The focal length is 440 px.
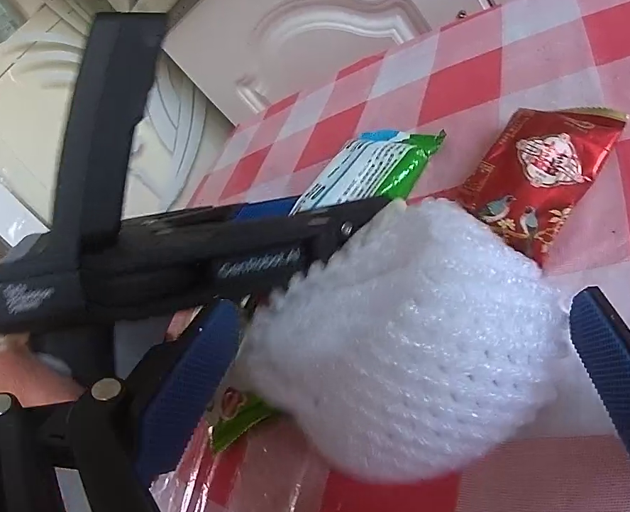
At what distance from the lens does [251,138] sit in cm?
44.7

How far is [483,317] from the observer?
11.4 cm

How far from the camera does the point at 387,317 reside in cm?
12.1

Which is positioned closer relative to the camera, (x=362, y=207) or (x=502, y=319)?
(x=502, y=319)

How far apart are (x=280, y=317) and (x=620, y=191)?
5.12 inches

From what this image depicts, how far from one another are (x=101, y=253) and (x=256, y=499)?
12.4 cm

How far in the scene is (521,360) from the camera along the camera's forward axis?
11.1cm

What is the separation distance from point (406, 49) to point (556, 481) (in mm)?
324

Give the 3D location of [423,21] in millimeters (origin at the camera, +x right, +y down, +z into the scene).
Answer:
(92, -209, 340)

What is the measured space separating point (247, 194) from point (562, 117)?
264mm

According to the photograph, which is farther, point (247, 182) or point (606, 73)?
point (247, 182)

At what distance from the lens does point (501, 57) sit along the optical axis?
0.740 ft

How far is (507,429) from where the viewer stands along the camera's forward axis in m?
0.115

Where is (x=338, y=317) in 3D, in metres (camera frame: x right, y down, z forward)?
(0.007, 0.019, 0.131)

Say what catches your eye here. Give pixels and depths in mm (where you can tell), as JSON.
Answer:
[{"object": "green wrapper", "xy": [240, 422], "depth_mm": 203}, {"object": "white foam net sleeve", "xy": [410, 351]}]

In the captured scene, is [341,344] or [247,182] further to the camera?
[247,182]

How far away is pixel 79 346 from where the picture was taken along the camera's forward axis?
12.6cm

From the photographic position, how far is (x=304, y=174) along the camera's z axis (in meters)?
0.312
